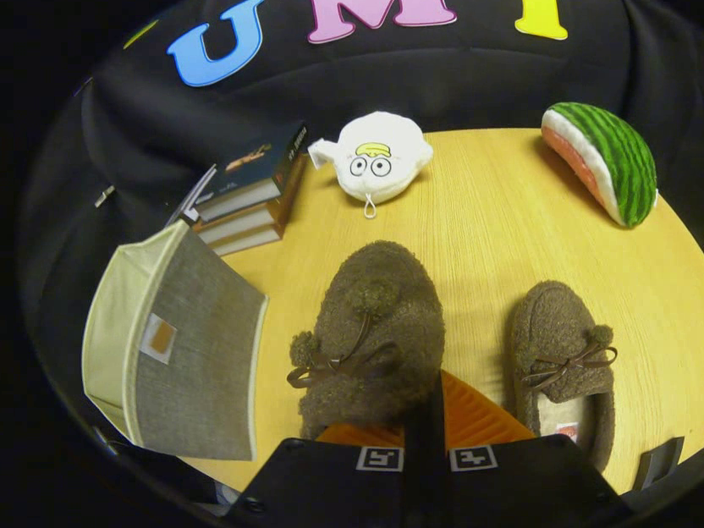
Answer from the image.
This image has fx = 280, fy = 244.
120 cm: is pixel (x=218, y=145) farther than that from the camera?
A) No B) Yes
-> A) No
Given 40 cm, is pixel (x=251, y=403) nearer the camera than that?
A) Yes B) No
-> A) Yes
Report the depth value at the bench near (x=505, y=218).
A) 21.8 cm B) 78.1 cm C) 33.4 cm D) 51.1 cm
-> C) 33.4 cm
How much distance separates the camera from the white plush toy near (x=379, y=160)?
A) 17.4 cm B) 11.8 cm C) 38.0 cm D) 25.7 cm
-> C) 38.0 cm
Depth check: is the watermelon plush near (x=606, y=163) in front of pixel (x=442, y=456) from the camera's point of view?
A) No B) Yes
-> A) No
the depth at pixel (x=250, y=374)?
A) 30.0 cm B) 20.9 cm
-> A) 30.0 cm
